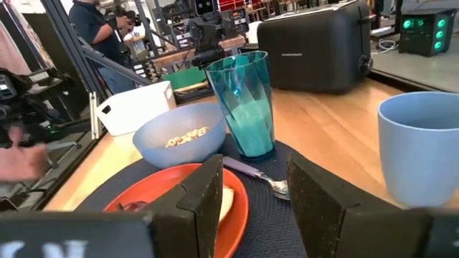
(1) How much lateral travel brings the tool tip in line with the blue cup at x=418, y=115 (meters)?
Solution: right by 0.183
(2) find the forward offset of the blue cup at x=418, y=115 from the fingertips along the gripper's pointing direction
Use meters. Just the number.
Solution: 0.130
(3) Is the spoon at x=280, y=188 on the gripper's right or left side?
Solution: right
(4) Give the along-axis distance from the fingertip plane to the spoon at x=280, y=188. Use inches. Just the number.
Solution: 6.1
